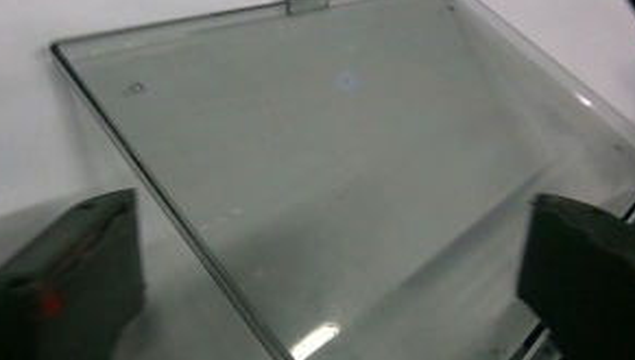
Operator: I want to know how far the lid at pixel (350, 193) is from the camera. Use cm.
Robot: 15.2 cm.
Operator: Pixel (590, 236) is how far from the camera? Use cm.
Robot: 7.9 cm.
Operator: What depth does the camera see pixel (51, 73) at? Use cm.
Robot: 11.4 cm.
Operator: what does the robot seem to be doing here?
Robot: It seems to be reaching for a clear, flat plastic piece, possibly to pick it up.
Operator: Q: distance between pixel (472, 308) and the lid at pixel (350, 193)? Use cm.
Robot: 5.8 cm.
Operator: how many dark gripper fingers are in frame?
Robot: two
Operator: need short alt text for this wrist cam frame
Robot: Clear plastic panel between dark gripper fingers
